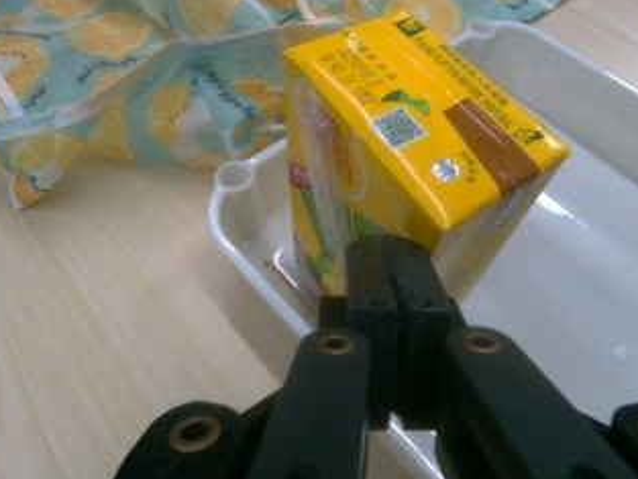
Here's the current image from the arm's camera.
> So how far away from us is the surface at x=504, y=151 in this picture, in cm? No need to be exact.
Approximately 8cm.
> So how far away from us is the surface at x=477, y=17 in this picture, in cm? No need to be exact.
Approximately 29cm.
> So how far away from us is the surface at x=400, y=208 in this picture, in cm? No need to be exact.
Approximately 9cm.
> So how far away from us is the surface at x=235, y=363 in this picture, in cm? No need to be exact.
Approximately 18cm.
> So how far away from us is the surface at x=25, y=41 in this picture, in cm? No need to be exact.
Approximately 27cm.
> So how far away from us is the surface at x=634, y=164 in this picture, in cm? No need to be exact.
Approximately 23cm.
